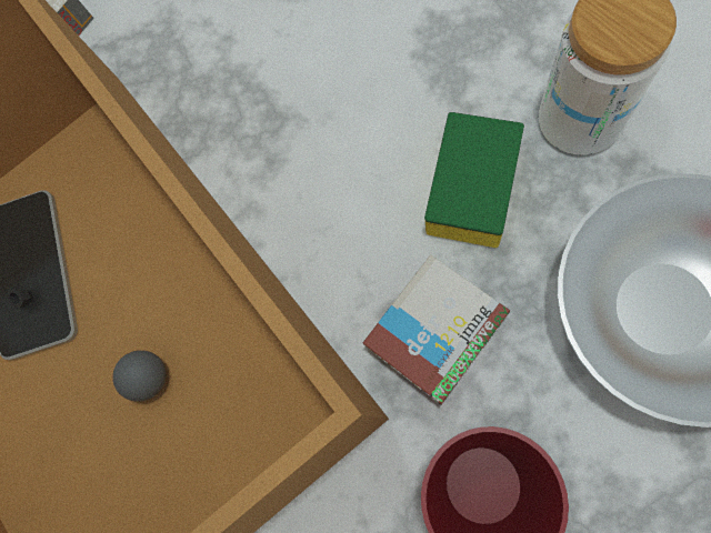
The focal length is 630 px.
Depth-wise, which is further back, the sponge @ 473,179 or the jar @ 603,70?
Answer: The sponge.
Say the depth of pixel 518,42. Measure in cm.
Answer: 54.4 centimeters.
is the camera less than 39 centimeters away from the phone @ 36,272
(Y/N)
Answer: N.
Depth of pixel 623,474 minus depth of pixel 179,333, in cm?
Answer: -6.8 centimeters.
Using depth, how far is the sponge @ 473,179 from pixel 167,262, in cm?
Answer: 26.4 centimeters.
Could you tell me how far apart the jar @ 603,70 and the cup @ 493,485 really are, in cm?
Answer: 29.4 centimeters.
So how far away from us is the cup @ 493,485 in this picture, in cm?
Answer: 45.6 centimeters.
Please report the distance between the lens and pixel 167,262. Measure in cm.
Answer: 53.5 centimeters.
